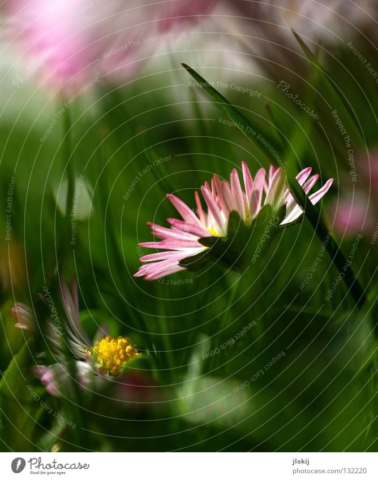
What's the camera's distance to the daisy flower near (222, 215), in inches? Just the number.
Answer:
3.6
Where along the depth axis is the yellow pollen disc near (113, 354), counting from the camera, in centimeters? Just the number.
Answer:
9.6
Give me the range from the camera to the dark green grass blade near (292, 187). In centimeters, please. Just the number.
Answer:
9.3
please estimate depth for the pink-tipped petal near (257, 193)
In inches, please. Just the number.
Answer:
3.7
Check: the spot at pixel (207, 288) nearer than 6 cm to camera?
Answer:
Nope.
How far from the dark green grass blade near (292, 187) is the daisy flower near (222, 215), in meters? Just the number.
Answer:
0.009
